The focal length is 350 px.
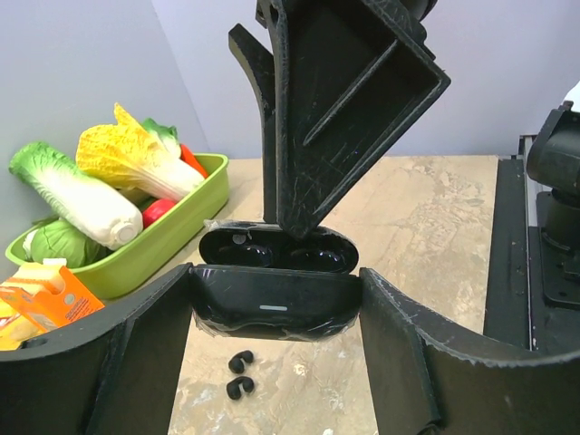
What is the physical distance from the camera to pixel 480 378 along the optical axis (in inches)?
2.13

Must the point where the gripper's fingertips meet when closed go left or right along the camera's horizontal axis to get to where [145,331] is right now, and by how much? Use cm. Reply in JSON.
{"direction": "left", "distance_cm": 3.4}

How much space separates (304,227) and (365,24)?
0.075 meters

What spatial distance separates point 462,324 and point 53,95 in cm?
74.1

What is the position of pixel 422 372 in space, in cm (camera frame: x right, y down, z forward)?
(2.8, 3.4, 7.8)

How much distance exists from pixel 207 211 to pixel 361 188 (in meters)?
0.272

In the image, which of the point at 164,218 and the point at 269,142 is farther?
the point at 164,218

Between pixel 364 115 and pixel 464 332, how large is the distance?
82 mm

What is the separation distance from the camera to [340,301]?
0.129 m

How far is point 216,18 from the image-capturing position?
73.7 cm

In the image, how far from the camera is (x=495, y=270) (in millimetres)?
400

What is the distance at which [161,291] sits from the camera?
11.2 centimetres

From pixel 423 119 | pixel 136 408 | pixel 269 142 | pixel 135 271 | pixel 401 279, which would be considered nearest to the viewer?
pixel 136 408

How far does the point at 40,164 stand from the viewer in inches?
21.54

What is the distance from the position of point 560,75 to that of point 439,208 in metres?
0.284

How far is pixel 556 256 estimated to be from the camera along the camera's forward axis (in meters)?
0.379

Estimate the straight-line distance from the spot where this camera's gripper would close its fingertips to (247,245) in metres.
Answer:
0.019

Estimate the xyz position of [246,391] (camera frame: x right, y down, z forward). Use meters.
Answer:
(-0.047, 0.166, 0.339)

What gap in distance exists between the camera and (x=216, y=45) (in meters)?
0.775

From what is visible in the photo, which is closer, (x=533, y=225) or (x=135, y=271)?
(x=533, y=225)

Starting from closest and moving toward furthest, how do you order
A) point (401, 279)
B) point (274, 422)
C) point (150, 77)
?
point (274, 422) → point (401, 279) → point (150, 77)

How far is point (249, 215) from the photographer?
629mm

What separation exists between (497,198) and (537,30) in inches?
10.19

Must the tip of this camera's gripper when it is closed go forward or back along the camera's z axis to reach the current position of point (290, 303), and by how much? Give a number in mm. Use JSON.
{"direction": "back", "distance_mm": 21}

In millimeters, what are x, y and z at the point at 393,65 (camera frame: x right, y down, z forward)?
(35, -56, 126)

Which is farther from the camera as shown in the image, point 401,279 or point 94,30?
point 94,30

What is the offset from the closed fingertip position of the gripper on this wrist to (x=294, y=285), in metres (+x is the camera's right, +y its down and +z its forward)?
(0.008, -0.001, -0.020)
